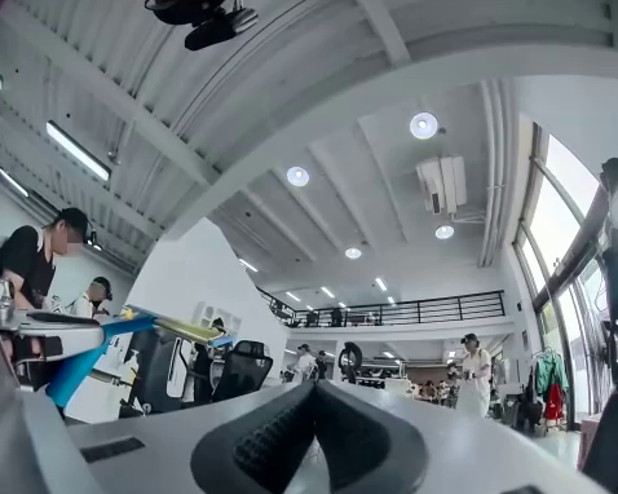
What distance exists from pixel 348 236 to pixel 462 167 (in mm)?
4644

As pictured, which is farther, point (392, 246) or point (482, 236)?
point (392, 246)

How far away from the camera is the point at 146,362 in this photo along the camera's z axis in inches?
68.19

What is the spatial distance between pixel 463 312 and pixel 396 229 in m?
3.684

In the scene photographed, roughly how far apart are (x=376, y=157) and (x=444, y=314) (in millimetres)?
5142

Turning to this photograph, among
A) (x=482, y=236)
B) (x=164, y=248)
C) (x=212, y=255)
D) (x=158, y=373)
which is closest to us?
(x=158, y=373)

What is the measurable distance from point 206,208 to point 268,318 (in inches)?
166.59

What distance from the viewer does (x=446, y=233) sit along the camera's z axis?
201.38 inches

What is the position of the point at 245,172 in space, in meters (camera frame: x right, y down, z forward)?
(-0.586, -0.698, 1.756)

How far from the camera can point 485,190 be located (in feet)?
14.330

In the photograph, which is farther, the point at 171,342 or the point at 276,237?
the point at 276,237

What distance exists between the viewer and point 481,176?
415.8 cm

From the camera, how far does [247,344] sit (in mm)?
1898

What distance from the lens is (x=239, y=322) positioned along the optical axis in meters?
4.466

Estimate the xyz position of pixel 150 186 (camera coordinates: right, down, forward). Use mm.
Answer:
(-2250, -944, 2380)

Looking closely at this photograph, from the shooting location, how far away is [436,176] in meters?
4.272

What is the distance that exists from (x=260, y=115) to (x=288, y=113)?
0.256 meters

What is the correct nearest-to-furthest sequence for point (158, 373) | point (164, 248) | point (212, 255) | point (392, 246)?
1. point (158, 373)
2. point (164, 248)
3. point (212, 255)
4. point (392, 246)

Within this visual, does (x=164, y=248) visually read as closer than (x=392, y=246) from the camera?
Yes

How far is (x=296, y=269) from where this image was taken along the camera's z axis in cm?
935.0

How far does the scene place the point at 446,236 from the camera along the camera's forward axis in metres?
5.176

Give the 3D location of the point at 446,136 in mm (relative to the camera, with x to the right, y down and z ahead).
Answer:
(3237, -2797, 3926)

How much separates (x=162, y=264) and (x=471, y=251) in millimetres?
8531
